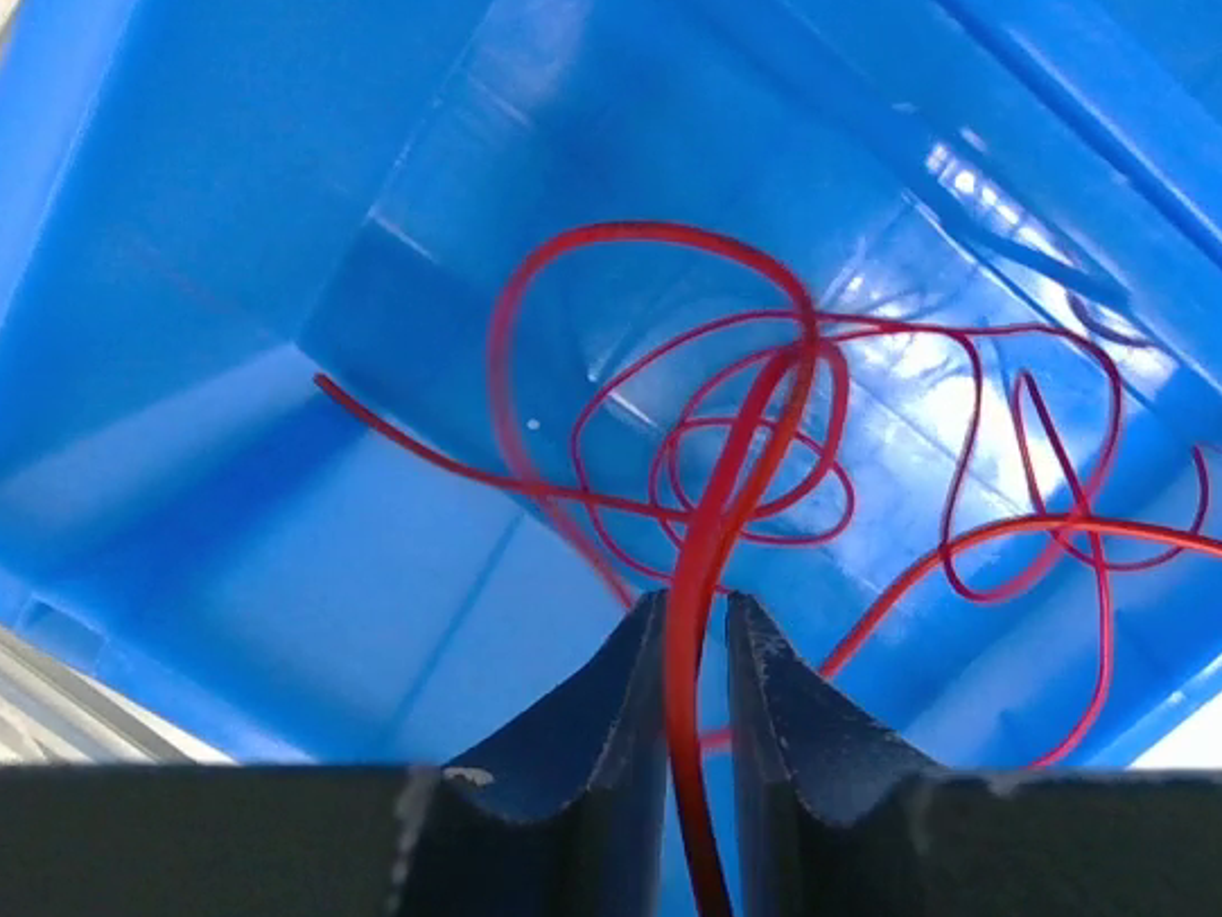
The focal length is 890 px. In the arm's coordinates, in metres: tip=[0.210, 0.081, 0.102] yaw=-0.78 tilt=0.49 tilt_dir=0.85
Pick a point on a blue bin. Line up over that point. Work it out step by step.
Blue bin: pixel (267, 172)
Going straight down, the gripper lands at: (705, 451)
Gap right in the image ≈ -0.075 m
Gap up in the image ≈ 0.070 m
Image right, in the arm's axes = (cos(yaw), sin(yaw)) = (cos(-0.78), sin(-0.78)) = (0.711, -0.703)
Image up, in the arm's axes = (-sin(yaw), cos(yaw)) = (0.703, 0.711)
Move = gap right × image right + gap up × image up = -0.075 × (0.711, -0.703) + 0.070 × (0.703, 0.711) = (-0.004, 0.102) m
Goal = tip + move = (0.210, 0.081) + (-0.004, 0.102) = (0.206, 0.183) m
Distance to move = √((-0.004)² + 0.102²) = 0.102 m
Lined up before moving (within 0.02 m)? 0.102 ≥ 0.02, so no
